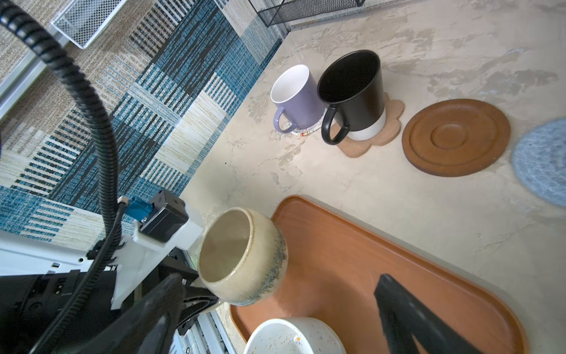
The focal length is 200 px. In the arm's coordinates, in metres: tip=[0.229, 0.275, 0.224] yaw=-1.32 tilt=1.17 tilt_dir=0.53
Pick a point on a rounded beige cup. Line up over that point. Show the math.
Rounded beige cup: pixel (244, 256)
Where the gripper would land: (373, 310)
Gap right in the picture ≈ -0.084 m
Gap up in the picture ≈ 0.041 m
Picture right, in the arm's axes = (cos(yaw), sin(yaw)) = (cos(-1.32), sin(-1.32)) = (0.248, -0.969)
Picture up, in the arm's axes = (-sin(yaw), cos(yaw)) = (0.969, 0.248)
Move = gap right * picture right + gap up * picture up = -0.084 * (0.248, -0.969) + 0.041 * (0.969, 0.248) = (0.019, 0.092) m
Target = tip + move = (0.229, 0.275) + (0.019, 0.092) = (0.248, 0.367) m
Distance to move = sqrt(0.019^2 + 0.092^2) = 0.094 m
Lined up to begin with (within 0.02 m)? 0.094 >= 0.02, so no
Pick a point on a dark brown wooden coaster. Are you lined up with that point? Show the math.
Dark brown wooden coaster: pixel (455, 139)
Where the gripper would land: (373, 310)
Gap right in the picture ≈ 0.153 m
Gap up in the picture ≈ 0.173 m
Picture right, in the arm's axes = (cos(yaw), sin(yaw)) = (cos(-1.32), sin(-1.32)) = (0.248, -0.969)
Picture up, in the arm's axes = (-sin(yaw), cos(yaw)) = (0.969, 0.248)
Move = gap right * picture right + gap up * picture up = 0.153 * (0.248, -0.969) + 0.173 * (0.969, 0.248) = (0.206, -0.105) m
Target = tip + move = (0.229, 0.275) + (0.206, -0.105) = (0.435, 0.170) m
Distance to move = sqrt(0.206^2 + (-0.105)^2) = 0.231 m
Lined up (within 0.02 m)? 0.231 >= 0.02, so no
